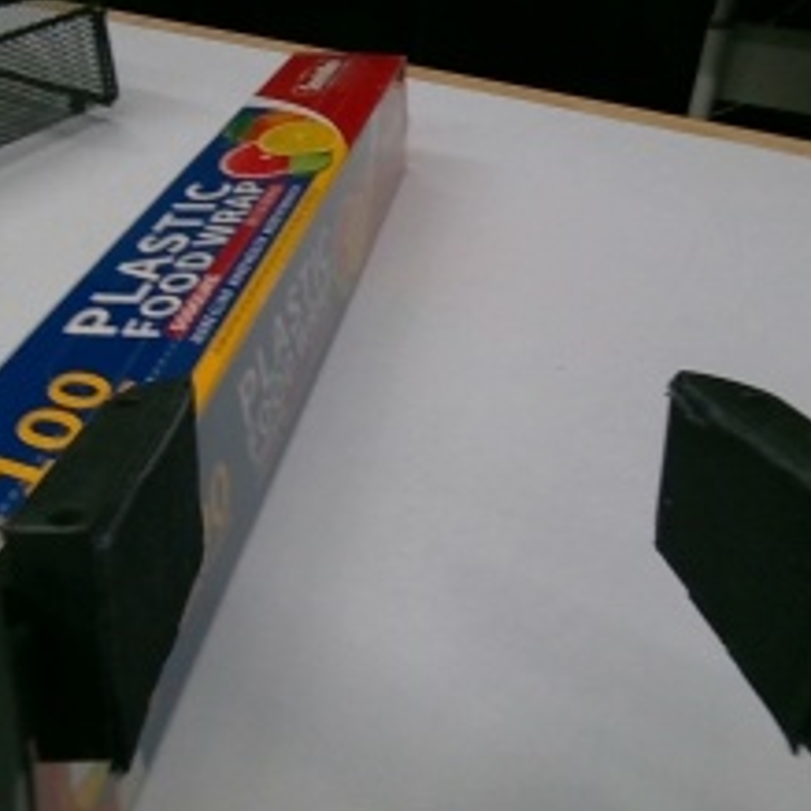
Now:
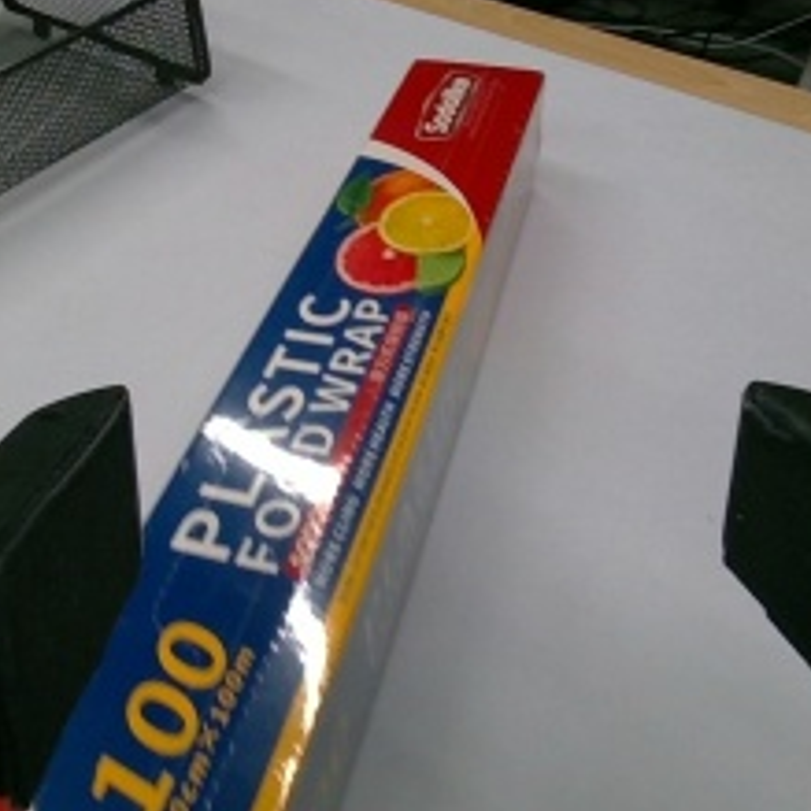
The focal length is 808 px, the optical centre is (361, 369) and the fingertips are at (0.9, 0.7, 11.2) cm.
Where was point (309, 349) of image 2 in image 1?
[193, 213]
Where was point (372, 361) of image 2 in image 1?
[248, 214]
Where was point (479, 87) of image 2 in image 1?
[348, 64]
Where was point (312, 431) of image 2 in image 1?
[195, 256]
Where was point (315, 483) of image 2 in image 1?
[194, 285]
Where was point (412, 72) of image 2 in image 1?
[291, 59]
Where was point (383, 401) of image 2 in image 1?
[256, 236]
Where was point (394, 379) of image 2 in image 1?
[266, 223]
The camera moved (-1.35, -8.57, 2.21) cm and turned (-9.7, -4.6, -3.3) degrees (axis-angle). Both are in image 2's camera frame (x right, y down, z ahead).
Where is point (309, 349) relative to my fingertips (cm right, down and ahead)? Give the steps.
Match in image 1: (193, 213)
Lens distortion: small
Without the rotation = (193, 213) rotated by (9.7, 4.6, 3.3) degrees = (267, 60)
Disparity in y = 60 - 349 = -289 px
Pixels from centre = 60 - 369 = -309 px
Depth = (focal length · move down - pixels from centre · move ahead) / disparity = (808 · (-8.57) - (-309) · 2.21) / (-289) = (-6924.56 - (-682.89)) / (-289) = -6241.67 / (-289) = 21.6 cm
Right of the camera = (x - centre x) · depth / focal length = (309 - 361) · 21.6 / 808 = -1.4 cm
Down from the camera = (y - centre y) · depth / focal length = (349 - 369) · 21.6 / 808 = -0.5 cm
From the fingertips = (right, down, depth) - fingertips = (-1.4, -0.5, 21.6) - (0.9, 0.7, 11.2) = (-2.3, -1.2, 10.4) cm
Between the fingers? no
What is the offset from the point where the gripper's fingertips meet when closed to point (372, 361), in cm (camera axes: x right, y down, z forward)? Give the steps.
Match in image 1: (248, 214)
Lens distortion: small
Without the rotation = (248, 214) rotated by (9.7, 4.6, 3.3) degrees = (323, 63)
Disparity in y = 63 - 361 = -298 px
Pixels from centre = 63 - 369 = -306 px
Depth = (focal length · move down - pixels from centre · move ahead) / disparity = (808 · (-8.57) - (-306) · 2.21) / (-298) = (-6924.56 - (-676.26)) / (-298) = -6248.3 / (-298) = 21.0 cm
Right of the camera = (x - centre x) · depth / focal length = (372 - 361) · 21.0 / 808 = 0.3 cm
Down from the camera = (y - centre y) · depth / focal length = (361 - 369) · 21.0 / 808 = -0.2 cm
From the fingertips = (right, down, depth) - fingertips = (0.3, -0.2, 21.0) - (0.9, 0.7, 11.2) = (-0.6, -0.9, 9.8) cm
Between the fingers? no
